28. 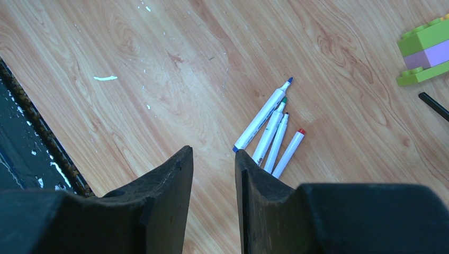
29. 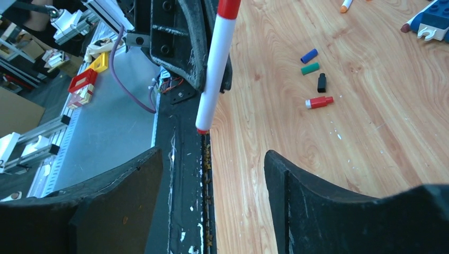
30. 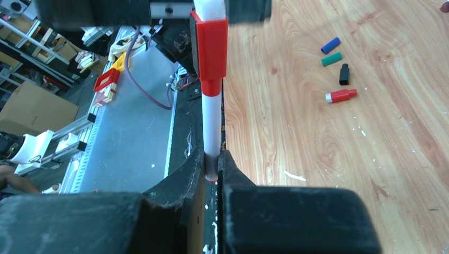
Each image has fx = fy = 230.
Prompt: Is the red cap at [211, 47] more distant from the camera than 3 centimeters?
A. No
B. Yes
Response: B. Yes

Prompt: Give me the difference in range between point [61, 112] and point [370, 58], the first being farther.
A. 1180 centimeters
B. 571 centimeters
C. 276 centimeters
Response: C. 276 centimeters

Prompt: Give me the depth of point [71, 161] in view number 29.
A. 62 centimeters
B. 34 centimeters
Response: A. 62 centimeters

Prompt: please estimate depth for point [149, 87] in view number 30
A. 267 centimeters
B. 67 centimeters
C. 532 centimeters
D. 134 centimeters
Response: B. 67 centimeters

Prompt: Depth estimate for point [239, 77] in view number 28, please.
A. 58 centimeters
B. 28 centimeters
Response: B. 28 centimeters

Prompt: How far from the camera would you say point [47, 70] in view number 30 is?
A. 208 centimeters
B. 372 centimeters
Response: B. 372 centimeters

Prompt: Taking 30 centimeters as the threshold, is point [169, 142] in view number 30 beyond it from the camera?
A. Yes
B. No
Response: A. Yes

